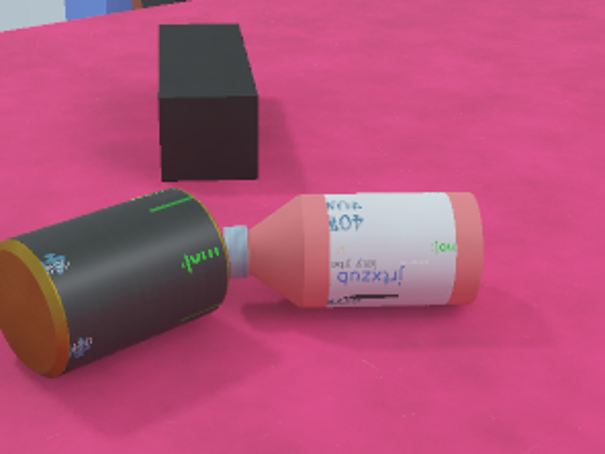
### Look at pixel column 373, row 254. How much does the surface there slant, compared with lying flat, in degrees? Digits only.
68

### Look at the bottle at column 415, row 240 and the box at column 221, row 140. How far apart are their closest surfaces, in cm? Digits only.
16

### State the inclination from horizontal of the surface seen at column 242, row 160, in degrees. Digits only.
90

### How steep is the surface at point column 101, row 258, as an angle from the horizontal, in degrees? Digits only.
40

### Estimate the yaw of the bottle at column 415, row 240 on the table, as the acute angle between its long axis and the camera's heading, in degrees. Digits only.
84

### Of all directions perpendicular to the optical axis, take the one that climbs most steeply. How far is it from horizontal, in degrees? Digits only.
65

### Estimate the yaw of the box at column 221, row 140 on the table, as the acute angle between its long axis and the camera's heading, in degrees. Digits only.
8

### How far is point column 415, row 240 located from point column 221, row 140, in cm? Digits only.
24

